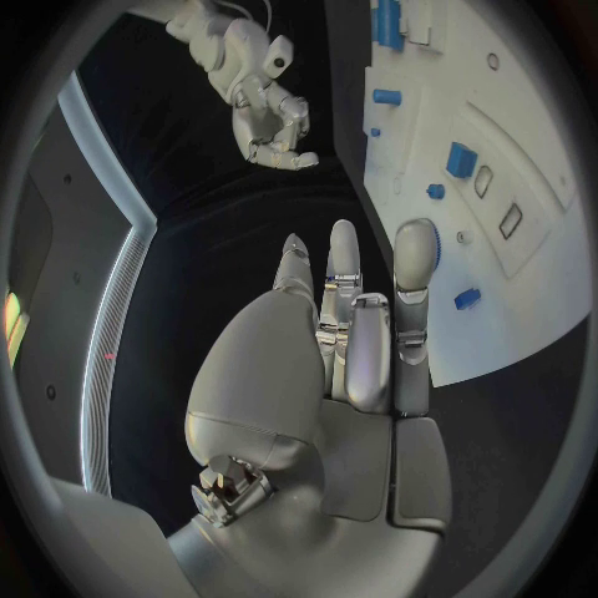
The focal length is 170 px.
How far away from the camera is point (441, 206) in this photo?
14.1 cm

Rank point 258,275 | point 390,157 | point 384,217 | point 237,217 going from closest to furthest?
point 390,157 → point 384,217 → point 258,275 → point 237,217

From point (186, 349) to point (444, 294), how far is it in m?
0.785

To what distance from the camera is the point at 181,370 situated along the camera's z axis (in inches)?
21.82

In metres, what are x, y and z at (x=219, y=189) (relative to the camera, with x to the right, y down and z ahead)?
(-0.569, -0.610, 1.018)

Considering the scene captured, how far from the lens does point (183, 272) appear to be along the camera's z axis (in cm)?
77.4

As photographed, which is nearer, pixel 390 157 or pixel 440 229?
pixel 440 229

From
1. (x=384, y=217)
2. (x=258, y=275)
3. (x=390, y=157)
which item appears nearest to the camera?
(x=390, y=157)

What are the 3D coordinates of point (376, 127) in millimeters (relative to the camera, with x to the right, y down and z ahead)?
(131, -239, 221)

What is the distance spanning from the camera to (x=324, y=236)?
668 millimetres

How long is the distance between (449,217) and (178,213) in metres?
1.537

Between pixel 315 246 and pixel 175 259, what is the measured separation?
832mm

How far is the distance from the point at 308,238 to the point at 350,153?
12.53 inches

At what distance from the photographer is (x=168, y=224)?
1.058m

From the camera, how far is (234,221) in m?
0.842

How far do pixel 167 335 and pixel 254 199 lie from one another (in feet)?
2.377

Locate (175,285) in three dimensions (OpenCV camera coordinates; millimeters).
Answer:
(-664, -56, 750)

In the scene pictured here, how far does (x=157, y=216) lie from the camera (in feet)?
3.721

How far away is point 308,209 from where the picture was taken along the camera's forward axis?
0.757 metres

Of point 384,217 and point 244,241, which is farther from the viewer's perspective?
point 244,241

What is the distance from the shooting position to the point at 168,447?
0.432m

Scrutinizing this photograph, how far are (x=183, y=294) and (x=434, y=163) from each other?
92.7cm
